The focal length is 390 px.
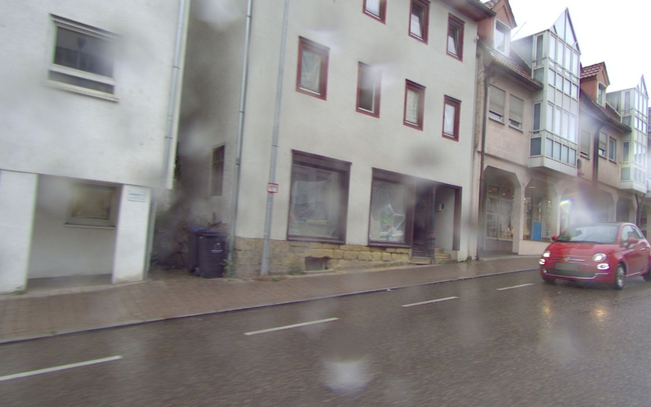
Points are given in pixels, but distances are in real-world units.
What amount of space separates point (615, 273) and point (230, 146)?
30.7 ft

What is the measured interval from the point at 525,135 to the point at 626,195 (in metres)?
12.4

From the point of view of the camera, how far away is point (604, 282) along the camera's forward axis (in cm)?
909

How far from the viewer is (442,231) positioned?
46.0ft

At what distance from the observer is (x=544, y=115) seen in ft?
52.9

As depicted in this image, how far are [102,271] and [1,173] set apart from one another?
294 centimetres

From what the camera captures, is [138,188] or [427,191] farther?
[427,191]

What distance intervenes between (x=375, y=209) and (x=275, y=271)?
4029mm

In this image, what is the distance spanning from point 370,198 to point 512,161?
7.94 meters

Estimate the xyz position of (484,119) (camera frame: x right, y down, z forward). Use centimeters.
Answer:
(591, -301, 1465)

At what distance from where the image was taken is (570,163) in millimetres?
17470

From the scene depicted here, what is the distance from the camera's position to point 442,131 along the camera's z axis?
13259 millimetres

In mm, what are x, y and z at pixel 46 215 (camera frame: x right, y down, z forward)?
(-5945, 248, 8214)

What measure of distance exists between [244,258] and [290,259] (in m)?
1.21

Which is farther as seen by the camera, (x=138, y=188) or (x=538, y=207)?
(x=538, y=207)

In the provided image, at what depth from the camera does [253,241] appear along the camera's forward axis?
29.5ft

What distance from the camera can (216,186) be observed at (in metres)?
10.4

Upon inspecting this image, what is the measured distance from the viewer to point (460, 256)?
1373cm

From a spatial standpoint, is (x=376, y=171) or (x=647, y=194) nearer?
(x=376, y=171)

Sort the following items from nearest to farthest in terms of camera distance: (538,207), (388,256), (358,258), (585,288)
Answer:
(585,288)
(358,258)
(388,256)
(538,207)

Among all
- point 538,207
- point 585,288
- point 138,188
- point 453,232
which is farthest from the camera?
point 538,207

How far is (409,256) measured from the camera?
12156 mm

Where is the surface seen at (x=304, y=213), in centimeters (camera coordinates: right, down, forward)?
(-55, 26, 1029)
